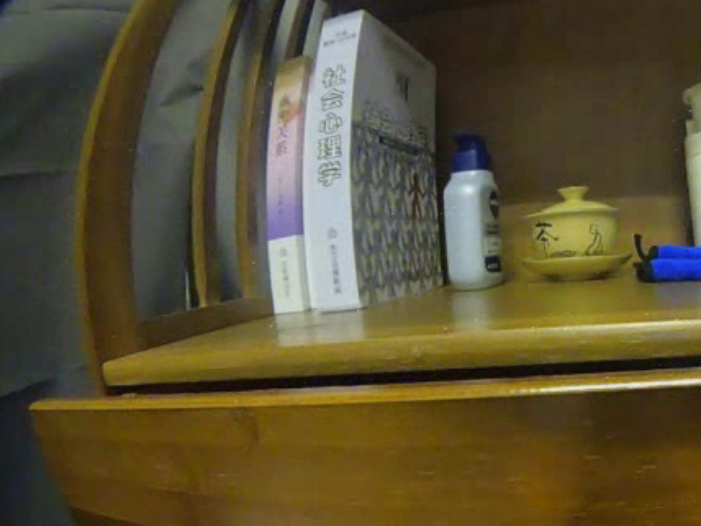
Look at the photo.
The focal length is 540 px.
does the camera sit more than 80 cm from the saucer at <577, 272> No.
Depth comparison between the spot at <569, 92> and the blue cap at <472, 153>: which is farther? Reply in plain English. Of the spot at <569, 92> and the blue cap at <472, 153>, the camera is farther from the spot at <569, 92>.
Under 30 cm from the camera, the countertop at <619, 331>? Yes.
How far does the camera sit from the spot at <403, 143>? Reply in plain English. Measured from the camera, the spot at <403, 143> is 43.7 cm away.
